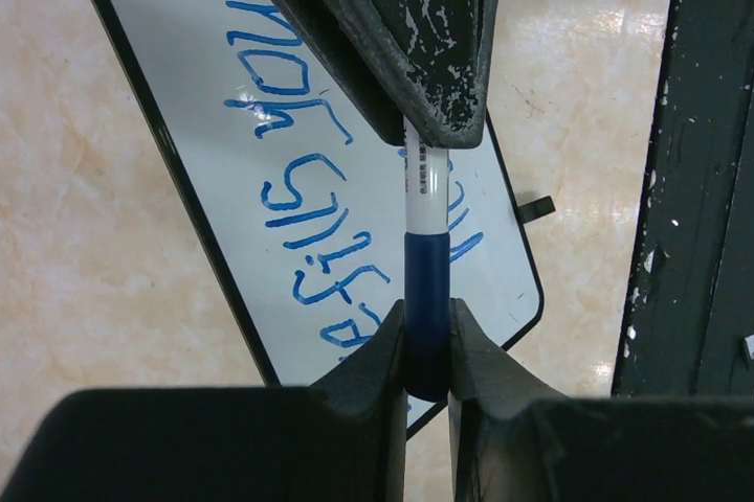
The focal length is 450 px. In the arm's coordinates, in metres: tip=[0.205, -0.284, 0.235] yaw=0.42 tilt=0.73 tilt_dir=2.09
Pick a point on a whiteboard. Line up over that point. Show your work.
Whiteboard: pixel (285, 169)
Where the gripper would land: (430, 309)
Gap right in the picture ≈ -0.076 m
Gap up in the picture ≈ 0.048 m
Picture right, in the arm's axes = (cos(yaw), sin(yaw)) = (cos(0.42), sin(0.42)) = (0.913, 0.408)
Picture up, in the arm's axes = (-sin(yaw), cos(yaw)) = (-0.408, 0.913)
Move = gap right × picture right + gap up × picture up = -0.076 × (0.913, 0.408) + 0.048 × (-0.408, 0.913) = (-0.089, 0.013) m
Target = tip + move = (0.205, -0.284) + (-0.089, 0.013) = (0.116, -0.271) m
Distance to move = √((-0.089)² + 0.013²) = 0.090 m
Lined up before moving (within 0.02 m)? 0.090 ≥ 0.02, so no
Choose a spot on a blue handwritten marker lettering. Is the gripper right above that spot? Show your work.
Blue handwritten marker lettering: pixel (340, 284)
Where the gripper would land: (430, 309)
Gap right in the picture ≈ -0.052 m
Gap up in the picture ≈ -0.009 m, ignoring height (the point only appears above the landing spot because of the viewpoint)
Picture right, in the arm's axes = (cos(yaw), sin(yaw)) = (cos(0.42), sin(0.42)) = (0.913, 0.408)
Picture up, in the arm's axes = (-sin(yaw), cos(yaw)) = (-0.408, 0.913)
Move = gap right × picture right + gap up × picture up = -0.052 × (0.913, 0.408) + (-0.009) × (-0.408, 0.913) = (-0.044, -0.029) m
Target = tip + move = (0.205, -0.284) + (-0.044, -0.029) = (0.161, -0.313) m
Distance to move = √((-0.044)² + (-0.029)²) = 0.053 m
Lined up (within 0.02 m)? 0.053 ≥ 0.02, so no
